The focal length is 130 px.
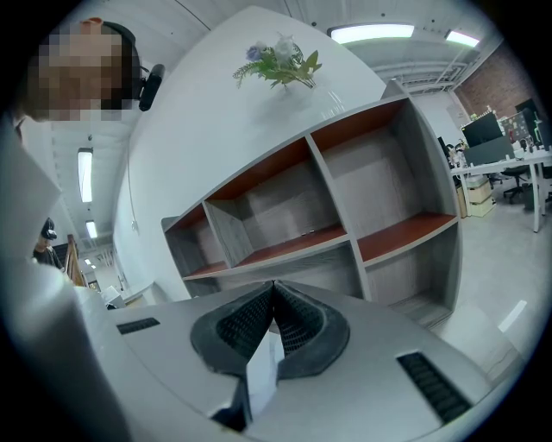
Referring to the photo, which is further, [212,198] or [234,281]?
[234,281]

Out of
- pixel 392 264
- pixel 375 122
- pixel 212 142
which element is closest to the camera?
pixel 375 122

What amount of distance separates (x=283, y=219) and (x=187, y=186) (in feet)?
1.61

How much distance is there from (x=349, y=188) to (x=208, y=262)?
24.82 inches

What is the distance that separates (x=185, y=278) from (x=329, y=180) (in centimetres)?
59.2

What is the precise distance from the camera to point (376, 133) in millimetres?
269

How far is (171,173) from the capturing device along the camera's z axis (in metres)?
0.59

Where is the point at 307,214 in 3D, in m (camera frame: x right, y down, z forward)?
(0.091, -0.013, 0.372)

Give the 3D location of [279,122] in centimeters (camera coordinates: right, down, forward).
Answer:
(0.8, -31.1, 36.1)

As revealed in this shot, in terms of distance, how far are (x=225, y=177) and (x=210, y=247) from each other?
1.009 feet

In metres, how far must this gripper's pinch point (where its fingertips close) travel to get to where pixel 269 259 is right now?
0.18

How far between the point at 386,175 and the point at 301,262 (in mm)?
357

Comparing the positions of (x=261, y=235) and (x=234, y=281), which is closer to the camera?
(x=261, y=235)

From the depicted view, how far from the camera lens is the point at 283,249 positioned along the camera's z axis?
328mm

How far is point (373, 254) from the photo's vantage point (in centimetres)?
22.3

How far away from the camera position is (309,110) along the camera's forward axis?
0.33 meters

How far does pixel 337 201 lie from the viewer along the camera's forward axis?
0.722 ft

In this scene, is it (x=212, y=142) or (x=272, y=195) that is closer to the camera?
(x=272, y=195)

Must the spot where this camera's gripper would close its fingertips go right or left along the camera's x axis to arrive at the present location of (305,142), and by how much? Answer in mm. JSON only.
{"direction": "right", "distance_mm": 68}

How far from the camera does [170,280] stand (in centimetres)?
77.5

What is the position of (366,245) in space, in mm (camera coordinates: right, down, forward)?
(217, 63, 272)

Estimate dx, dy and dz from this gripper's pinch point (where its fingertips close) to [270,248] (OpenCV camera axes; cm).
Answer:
(-1.2, 3.8, 29.3)

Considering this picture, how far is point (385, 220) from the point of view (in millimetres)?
299

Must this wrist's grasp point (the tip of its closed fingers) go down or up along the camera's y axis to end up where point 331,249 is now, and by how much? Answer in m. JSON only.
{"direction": "down", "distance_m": 0.032}

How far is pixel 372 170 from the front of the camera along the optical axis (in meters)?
0.29

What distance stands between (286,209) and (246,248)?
0.605 ft

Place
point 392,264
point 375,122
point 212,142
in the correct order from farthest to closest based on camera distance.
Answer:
point 212,142
point 392,264
point 375,122
